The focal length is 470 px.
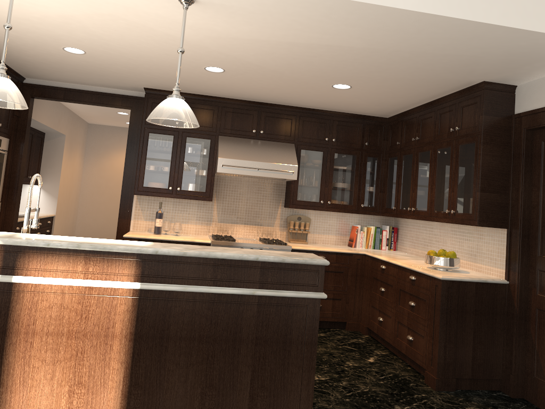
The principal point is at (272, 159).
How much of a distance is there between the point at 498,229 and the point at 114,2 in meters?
3.62

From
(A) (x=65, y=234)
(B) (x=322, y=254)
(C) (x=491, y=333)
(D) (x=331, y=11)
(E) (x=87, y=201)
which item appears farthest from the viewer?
(E) (x=87, y=201)

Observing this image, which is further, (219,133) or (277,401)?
(219,133)

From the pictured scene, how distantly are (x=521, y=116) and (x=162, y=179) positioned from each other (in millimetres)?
3760

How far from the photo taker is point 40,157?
729 cm

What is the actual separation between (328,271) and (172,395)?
10.5ft

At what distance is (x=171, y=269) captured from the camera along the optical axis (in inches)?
99.0

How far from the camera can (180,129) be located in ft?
18.2

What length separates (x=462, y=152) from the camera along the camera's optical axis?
4315 mm

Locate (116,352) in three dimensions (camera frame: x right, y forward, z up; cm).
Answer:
(-81, 244, -100)

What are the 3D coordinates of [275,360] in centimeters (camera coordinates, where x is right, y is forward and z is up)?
(2, 258, -110)

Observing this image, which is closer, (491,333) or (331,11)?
(331,11)

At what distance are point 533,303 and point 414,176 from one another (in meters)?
1.77

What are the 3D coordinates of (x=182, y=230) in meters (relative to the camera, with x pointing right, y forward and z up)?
(-1.10, 5.75, -0.86)

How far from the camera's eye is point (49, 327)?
94.0 inches

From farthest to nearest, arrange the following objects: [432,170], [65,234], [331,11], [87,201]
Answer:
[87,201] > [65,234] > [432,170] > [331,11]

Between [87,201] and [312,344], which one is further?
[87,201]

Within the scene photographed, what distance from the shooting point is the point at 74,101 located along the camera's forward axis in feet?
18.6

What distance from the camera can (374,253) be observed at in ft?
17.8

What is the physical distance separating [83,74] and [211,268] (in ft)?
11.3

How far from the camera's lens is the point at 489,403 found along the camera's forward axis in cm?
361

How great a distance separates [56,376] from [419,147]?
4054 millimetres

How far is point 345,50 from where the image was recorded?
3.61 meters
